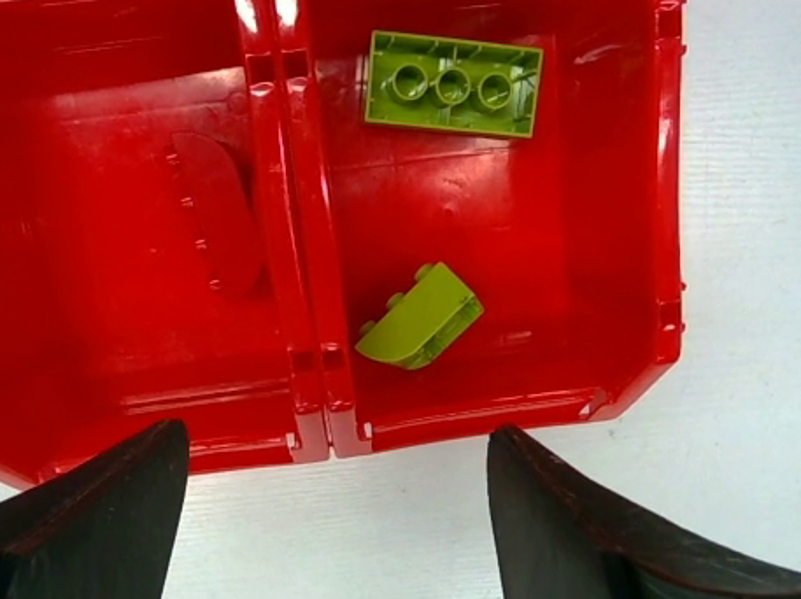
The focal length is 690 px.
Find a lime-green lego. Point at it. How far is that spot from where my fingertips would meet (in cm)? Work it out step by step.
Where the fingertips would meet: at (332, 437), depth ~ 14.9 cm
Lime-green lego: at (428, 81), depth ~ 24.9 cm
Ahead = object depth - fingertip depth = 24.9 - 14.9 = 10.0 cm
Right of the fingertips ~ 3.1 cm
Down from the fingertips ~ -11.8 cm
Distance = sqrt(ahead**2 + right**2 + down**2) = sqrt(10.0**2 + 3.1**2 + (-11.8)**2) = 15.8 cm
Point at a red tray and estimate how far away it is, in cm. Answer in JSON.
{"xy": [151, 218], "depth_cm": 27.4}
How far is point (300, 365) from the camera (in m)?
0.218
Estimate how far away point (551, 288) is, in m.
0.295
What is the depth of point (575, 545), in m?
0.086
